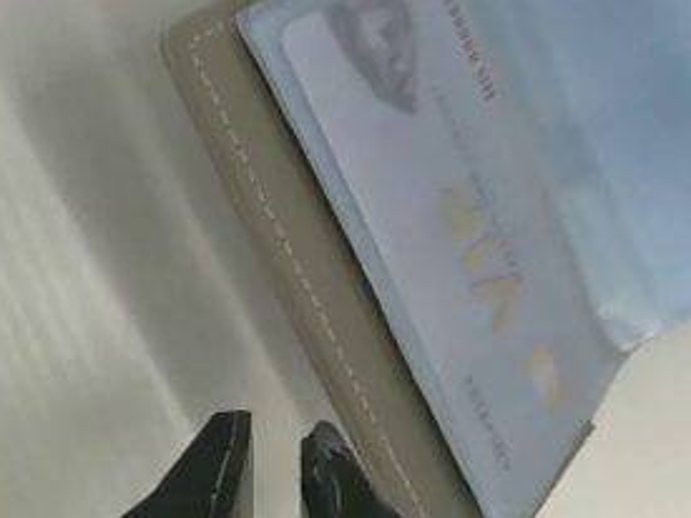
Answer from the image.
[request] Depth reading at the surface at [69, 391]? [cm] Answer in a sentence.
[reply] The range from the camera to the surface at [69, 391] is 17.3 cm.
[request] How much distance separates the camera from the surface at [493, 33]? [cm] Answer in a sentence.
[reply] The surface at [493, 33] has a depth from the camera of 19.1 cm.
[request] What's the distance from my viewpoint to the surface at [609, 232]? [cm] Answer in a sentence.
[reply] The camera is separated from the surface at [609, 232] by 20.5 cm.
[request] I need the depth offset of the surface at [79, 506] relative to the surface at [337, 8], please. [cm] Answer in a sentence.
[reply] Seen from the camera, the surface at [79, 506] lies further off than the surface at [337, 8] by about 2.3 cm.
[request] Looking at this photo, what's the depth of the surface at [581, 333]? [cm] Answer in a sentence.
[reply] The surface at [581, 333] is at a depth of 18.8 cm.
